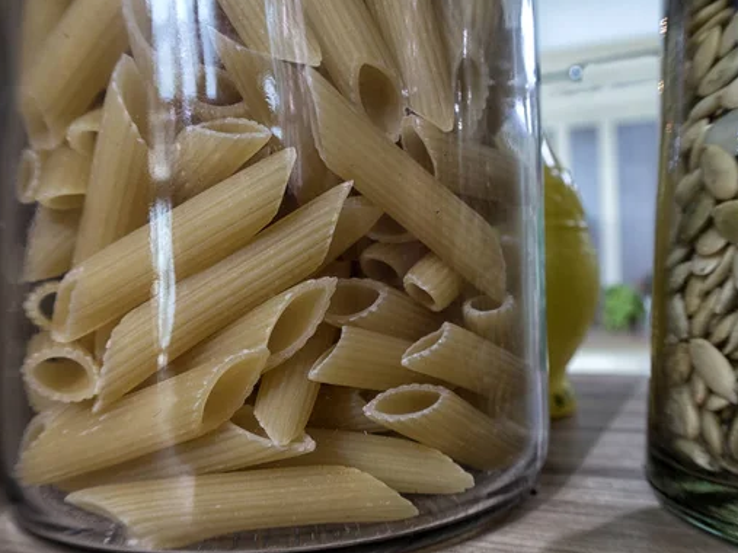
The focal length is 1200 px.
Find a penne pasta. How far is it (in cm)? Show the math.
Location: (240, 504)
Endpoints: (72, 504), (406, 501)
Span in the image = sqrt((406 - 72)^2 + (504 - 501)^2) = 334 px
Physical span ≈ 5.1 cm
Depth = focal length * physical span / span in the image = 1200 * 5.1 / 334 = 18.3 cm
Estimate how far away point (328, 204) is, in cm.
18.3
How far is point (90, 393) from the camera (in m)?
0.187
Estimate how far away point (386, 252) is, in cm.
19.2
